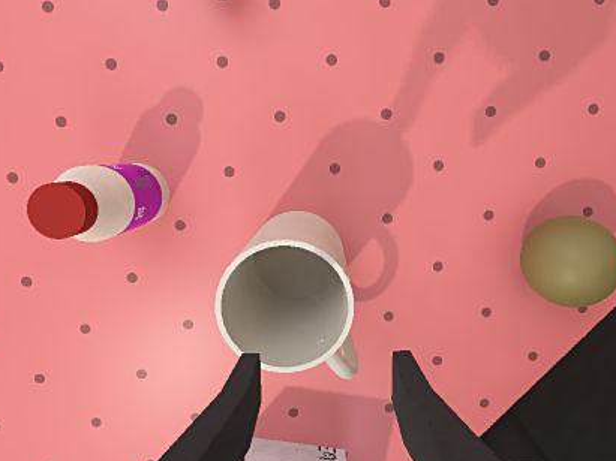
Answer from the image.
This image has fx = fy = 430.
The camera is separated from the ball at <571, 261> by 268 millimeters.
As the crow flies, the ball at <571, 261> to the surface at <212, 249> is 258 millimeters.
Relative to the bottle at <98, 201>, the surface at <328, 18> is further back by 58 millimeters.
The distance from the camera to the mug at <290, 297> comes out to 340 millimeters.
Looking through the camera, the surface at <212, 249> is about 340 millimeters away.
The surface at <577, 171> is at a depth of 318 millimeters.
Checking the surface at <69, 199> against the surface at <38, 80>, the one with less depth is the surface at <69, 199>.
